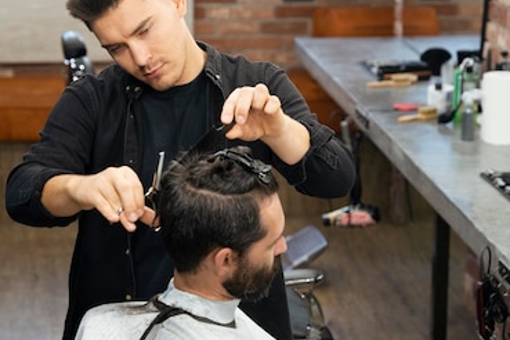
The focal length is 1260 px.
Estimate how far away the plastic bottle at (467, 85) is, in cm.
400.8
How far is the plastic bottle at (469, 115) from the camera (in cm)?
373.6
